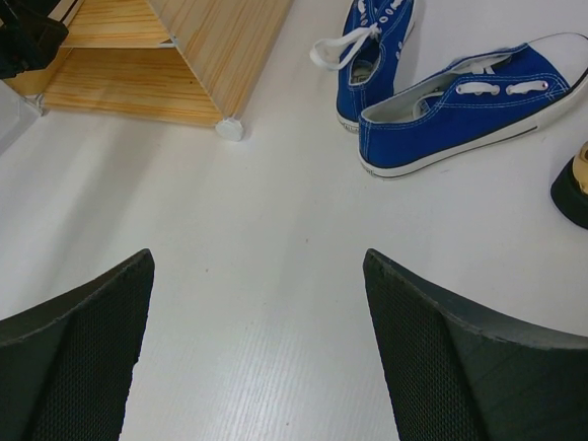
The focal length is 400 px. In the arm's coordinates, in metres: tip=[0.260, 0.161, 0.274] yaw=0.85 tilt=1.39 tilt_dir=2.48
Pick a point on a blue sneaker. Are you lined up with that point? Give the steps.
Blue sneaker: at (499, 95)
Spot straight below the gripper: (349, 358)
Error right in the picture ~ 0.180 m
Error up in the picture ~ 0.227 m
Picture right, in the arm's axes = (cos(yaw), sin(yaw)) = (cos(0.85), sin(0.85)) = (0.660, 0.751)
Picture up, in the arm's axes = (-sin(yaw), cos(yaw)) = (-0.751, 0.660)
Move = error right * picture right + error up * picture up = 0.180 * (0.660, 0.751) + 0.227 * (-0.751, 0.660) = (-0.052, 0.285) m
New position = tip + move = (0.260, 0.161) + (-0.052, 0.285) = (0.208, 0.446) m
Distance to move = sqrt((-0.052)**2 + 0.285**2) = 0.290 m
Lined up (within 0.02 m)? 0.290 >= 0.02, so no
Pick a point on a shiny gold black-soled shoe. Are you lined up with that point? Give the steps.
Shiny gold black-soled shoe: at (569, 192)
Spot straight below the gripper: (349, 358)
Error right in the picture ~ 0.211 m
Error up in the picture ~ 0.122 m
Picture right, in the arm's axes = (cos(yaw), sin(yaw)) = (cos(0.85), sin(0.85)) = (0.660, 0.751)
Picture up, in the arm's axes = (-sin(yaw), cos(yaw)) = (-0.751, 0.660)
Move = error right * picture right + error up * picture up = 0.211 * (0.660, 0.751) + 0.122 * (-0.751, 0.660) = (0.048, 0.239) m
New position = tip + move = (0.260, 0.161) + (0.048, 0.239) = (0.308, 0.400) m
Distance to move = sqrt(0.048**2 + 0.239**2) = 0.244 m
Lined up (within 0.02 m)? 0.244 >= 0.02, so no
